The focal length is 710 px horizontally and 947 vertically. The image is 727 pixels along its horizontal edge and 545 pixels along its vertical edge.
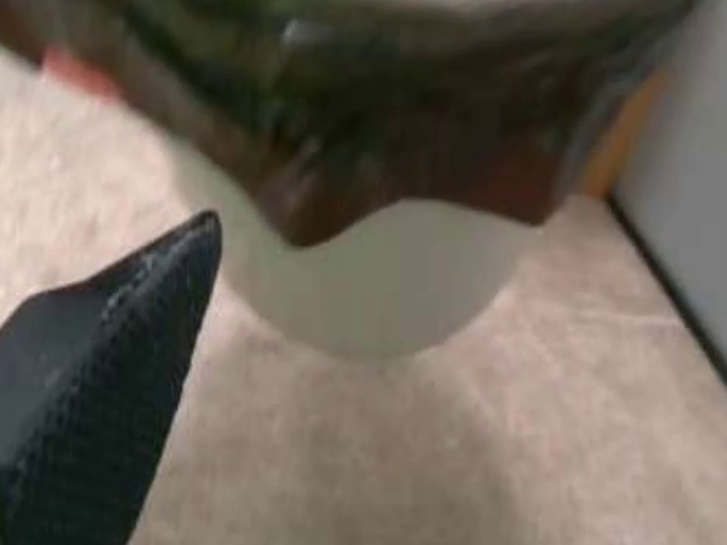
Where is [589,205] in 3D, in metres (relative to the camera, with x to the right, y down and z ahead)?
(0.256, -0.056, 0.796)

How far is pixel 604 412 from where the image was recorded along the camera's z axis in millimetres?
566

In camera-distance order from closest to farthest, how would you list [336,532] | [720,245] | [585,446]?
[336,532] → [585,446] → [720,245]

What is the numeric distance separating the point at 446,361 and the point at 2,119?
32.9cm

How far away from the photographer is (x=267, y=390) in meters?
0.464

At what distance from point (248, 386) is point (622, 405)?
0.307 meters

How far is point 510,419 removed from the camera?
52.2 centimetres

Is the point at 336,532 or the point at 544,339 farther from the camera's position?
the point at 544,339

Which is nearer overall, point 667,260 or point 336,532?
point 336,532

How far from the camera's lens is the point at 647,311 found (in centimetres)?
68.5

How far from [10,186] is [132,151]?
0.293 feet

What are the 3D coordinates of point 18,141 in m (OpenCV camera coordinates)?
(-0.227, -0.067, 0.516)

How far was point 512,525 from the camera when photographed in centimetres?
46.2

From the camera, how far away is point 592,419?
0.554m

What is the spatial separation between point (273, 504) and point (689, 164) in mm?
595

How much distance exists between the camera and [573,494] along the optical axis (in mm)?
497

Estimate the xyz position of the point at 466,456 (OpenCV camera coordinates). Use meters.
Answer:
(0.069, 0.092, 0.486)

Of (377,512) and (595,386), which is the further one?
(595,386)

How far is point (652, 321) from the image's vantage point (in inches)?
26.69

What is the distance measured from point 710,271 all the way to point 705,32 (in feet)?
0.674

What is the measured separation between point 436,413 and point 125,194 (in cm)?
24.0

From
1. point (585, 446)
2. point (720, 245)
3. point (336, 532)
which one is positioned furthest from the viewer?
point (720, 245)

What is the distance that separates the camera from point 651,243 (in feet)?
2.777
